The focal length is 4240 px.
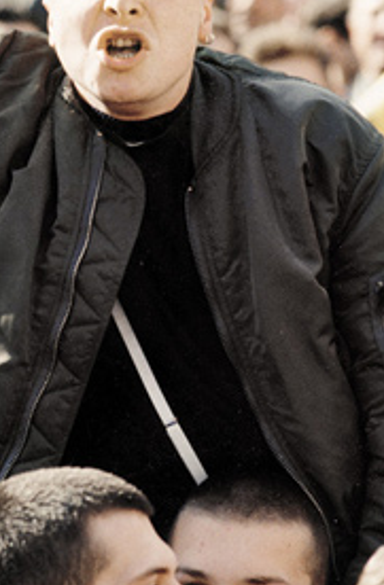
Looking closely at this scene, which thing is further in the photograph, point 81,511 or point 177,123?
point 177,123

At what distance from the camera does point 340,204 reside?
6262mm

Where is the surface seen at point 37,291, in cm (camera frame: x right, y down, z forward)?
(-22, 0, 609)

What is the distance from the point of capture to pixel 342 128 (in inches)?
248

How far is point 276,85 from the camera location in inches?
254

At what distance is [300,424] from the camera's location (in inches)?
239

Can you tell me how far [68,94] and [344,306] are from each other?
0.53 metres

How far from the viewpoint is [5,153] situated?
621cm

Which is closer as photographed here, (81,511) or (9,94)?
(81,511)

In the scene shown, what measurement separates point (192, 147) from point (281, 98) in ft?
0.58

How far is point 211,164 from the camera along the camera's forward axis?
20.4 feet

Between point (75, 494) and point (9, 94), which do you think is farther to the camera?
point (9, 94)

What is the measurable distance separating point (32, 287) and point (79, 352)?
4.7 inches

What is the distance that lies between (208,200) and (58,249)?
0.79 feet

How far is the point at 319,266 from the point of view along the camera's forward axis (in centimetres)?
616

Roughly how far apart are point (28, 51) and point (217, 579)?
87 centimetres

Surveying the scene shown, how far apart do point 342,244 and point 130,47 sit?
17.6 inches

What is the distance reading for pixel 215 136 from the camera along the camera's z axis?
628 cm

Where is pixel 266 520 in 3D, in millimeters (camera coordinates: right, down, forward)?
(109, 334, 6210)

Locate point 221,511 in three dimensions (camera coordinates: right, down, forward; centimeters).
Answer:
(4, 32, 620)

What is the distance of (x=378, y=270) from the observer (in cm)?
623
